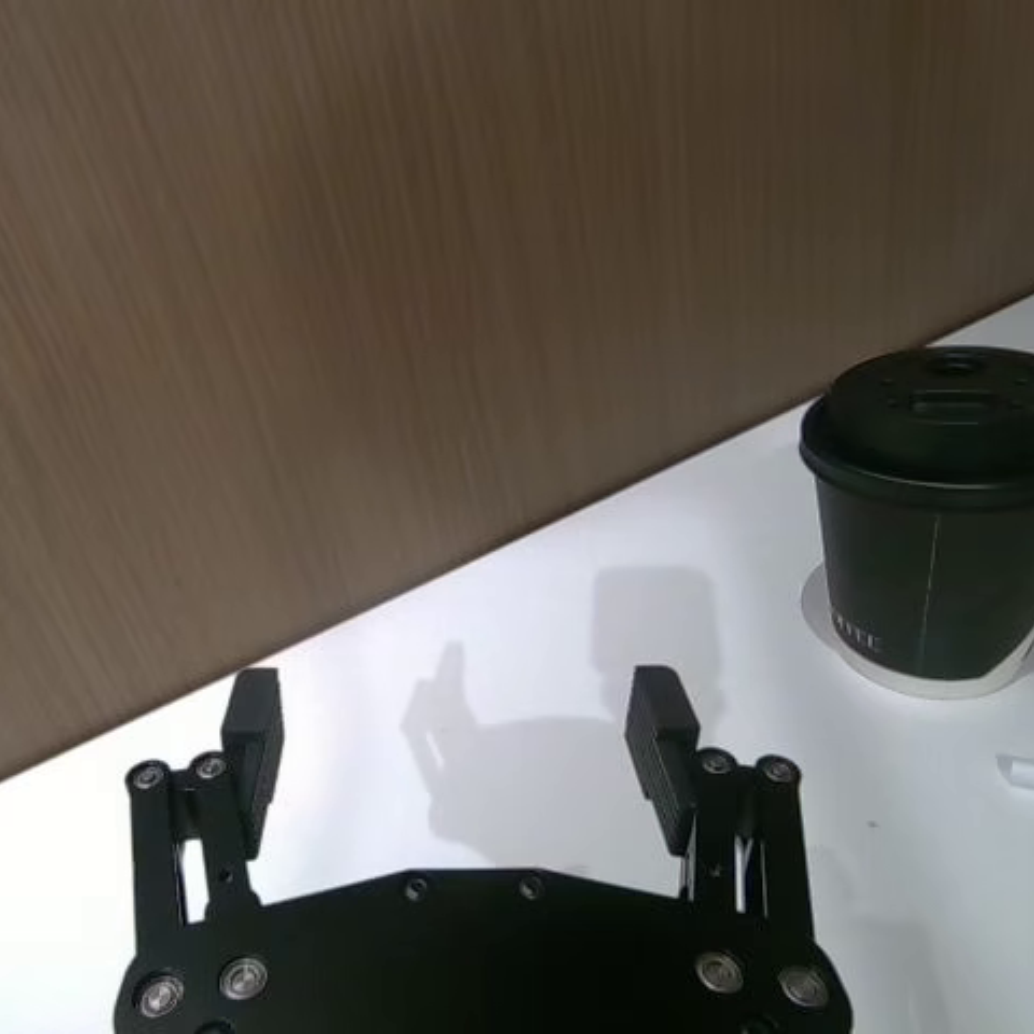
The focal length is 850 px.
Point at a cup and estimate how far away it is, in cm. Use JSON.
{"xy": [948, 528], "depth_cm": 25.6}
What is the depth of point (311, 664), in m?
0.359
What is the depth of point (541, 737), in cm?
30.4
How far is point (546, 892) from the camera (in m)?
0.120
